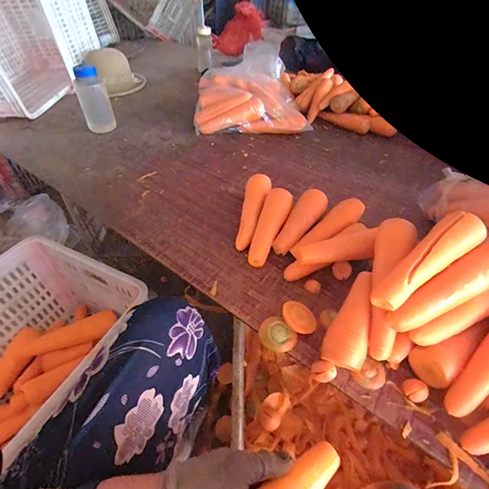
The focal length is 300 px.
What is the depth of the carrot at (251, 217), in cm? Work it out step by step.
Edge pixels: (265, 175), (236, 249)
Real size ≈ 16.7 cm
Apparent size = √((265 − 236)² + (249 − 175)²) = 79 px
Depth = focal length × real size / apparent size = 300 × 16.7 / 79 = 63.4 cm
